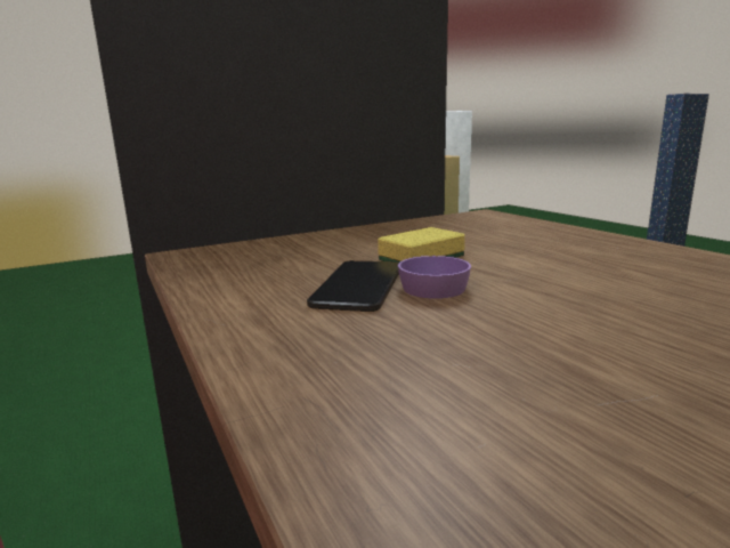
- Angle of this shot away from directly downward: 73°
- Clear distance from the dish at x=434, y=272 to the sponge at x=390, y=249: 1.5in
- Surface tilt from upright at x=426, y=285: 12°
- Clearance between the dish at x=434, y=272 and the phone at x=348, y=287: 0.4in
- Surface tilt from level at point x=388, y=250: 89°
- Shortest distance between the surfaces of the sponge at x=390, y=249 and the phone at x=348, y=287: 0.2in
